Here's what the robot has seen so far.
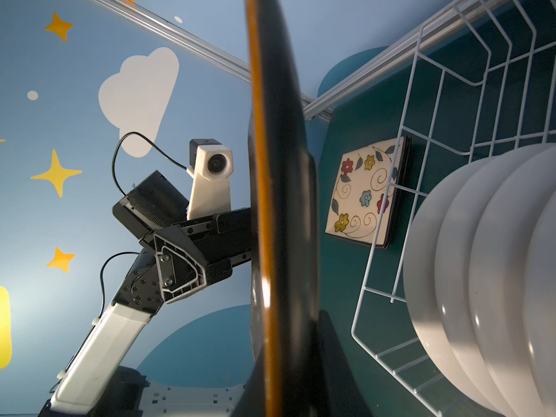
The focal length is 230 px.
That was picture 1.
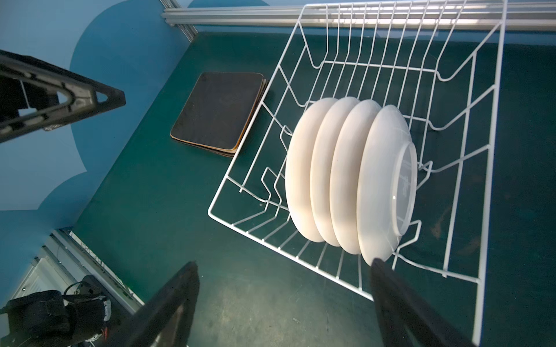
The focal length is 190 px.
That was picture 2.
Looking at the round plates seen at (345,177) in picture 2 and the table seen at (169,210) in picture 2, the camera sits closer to the round plates.
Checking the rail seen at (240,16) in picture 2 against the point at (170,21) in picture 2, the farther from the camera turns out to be the point at (170,21) in picture 2.
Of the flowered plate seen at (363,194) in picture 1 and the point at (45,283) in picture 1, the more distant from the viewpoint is the point at (45,283) in picture 1.
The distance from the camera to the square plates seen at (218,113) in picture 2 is 48.1 centimetres.
